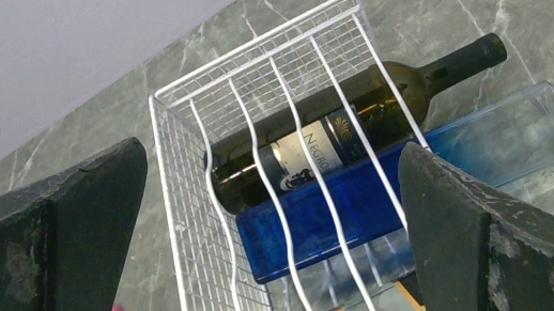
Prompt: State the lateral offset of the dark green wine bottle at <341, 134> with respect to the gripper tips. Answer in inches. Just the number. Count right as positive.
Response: 1.9

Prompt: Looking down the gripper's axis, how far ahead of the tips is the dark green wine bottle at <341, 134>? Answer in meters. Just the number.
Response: 0.147

